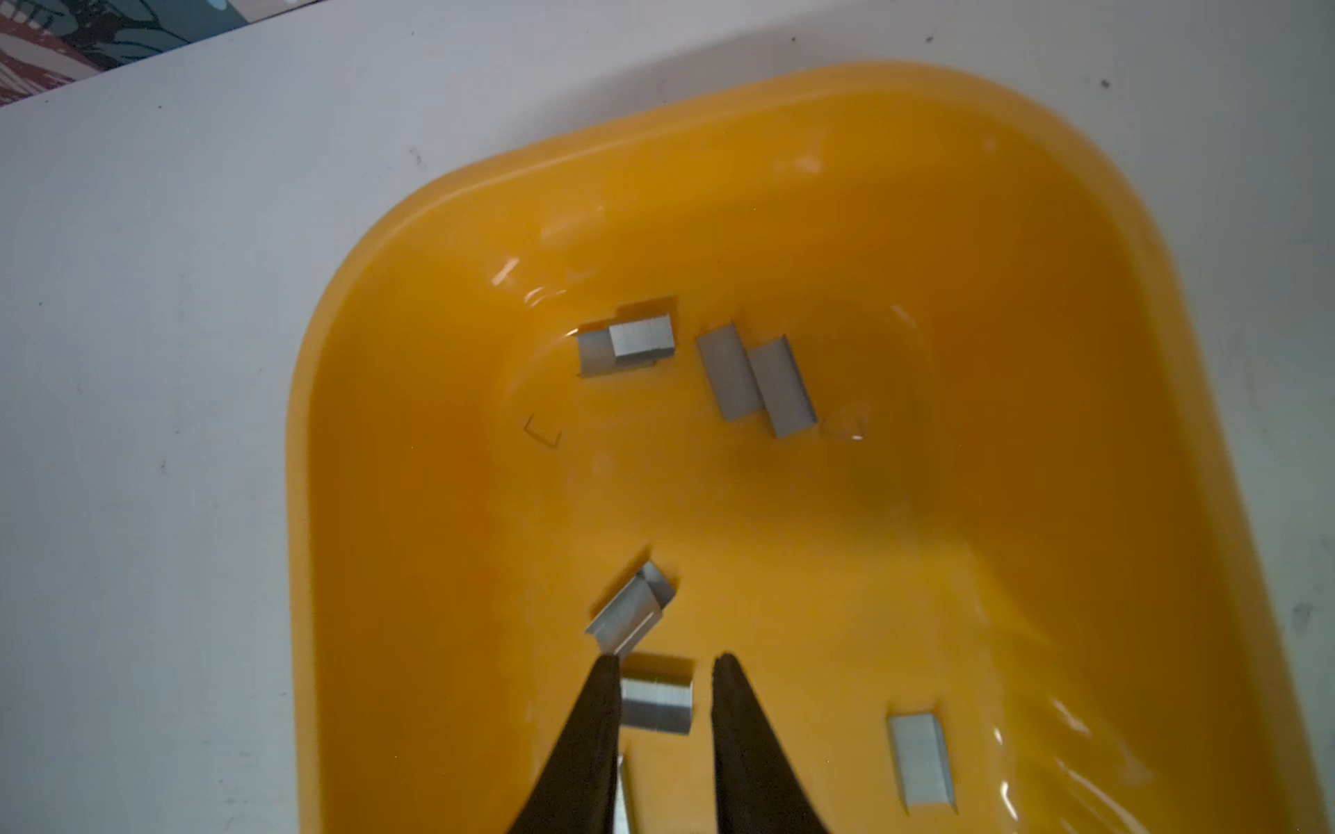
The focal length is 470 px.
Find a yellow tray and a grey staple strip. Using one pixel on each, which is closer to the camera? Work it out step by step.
Yellow tray: pixel (984, 554), depth ≈ 12.1 cm
Grey staple strip: pixel (725, 360), depth ≈ 14.5 cm
Comparison: 12.1 < 14.5
Closer to the camera: yellow tray
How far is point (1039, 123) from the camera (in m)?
0.079
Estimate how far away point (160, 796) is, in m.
0.172
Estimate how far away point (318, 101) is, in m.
0.190
